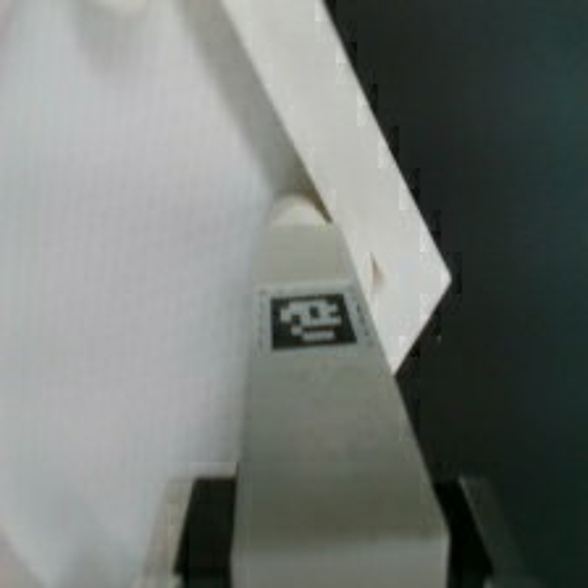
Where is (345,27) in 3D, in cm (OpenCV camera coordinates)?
(2.0, -6.4, 18.2)

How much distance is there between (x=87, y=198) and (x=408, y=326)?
0.462 feet

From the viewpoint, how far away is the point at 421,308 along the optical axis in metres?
0.174

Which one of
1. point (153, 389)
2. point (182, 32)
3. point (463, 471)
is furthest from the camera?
point (463, 471)

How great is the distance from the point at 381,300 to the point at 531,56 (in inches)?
3.82

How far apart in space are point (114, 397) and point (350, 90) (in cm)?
13.2

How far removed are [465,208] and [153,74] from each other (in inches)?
5.72

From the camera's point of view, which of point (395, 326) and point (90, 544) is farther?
point (90, 544)

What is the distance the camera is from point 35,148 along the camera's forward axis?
0.175 m

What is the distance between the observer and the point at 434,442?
213 millimetres

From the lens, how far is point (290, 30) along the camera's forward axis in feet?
0.508

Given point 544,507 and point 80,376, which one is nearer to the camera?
point 80,376

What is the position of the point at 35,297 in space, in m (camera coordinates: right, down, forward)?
(-0.116, 0.002, 0.184)

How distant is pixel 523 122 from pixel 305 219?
0.356ft

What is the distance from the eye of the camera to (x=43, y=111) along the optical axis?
17.3 cm

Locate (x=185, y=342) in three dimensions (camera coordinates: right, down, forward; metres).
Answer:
(-0.053, 0.014, 0.193)

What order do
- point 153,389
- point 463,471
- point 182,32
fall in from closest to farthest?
point 182,32, point 153,389, point 463,471

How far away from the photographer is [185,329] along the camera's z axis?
192 mm

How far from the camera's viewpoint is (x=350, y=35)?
0.182 metres

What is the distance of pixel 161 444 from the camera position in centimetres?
19.9

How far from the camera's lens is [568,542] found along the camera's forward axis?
229mm
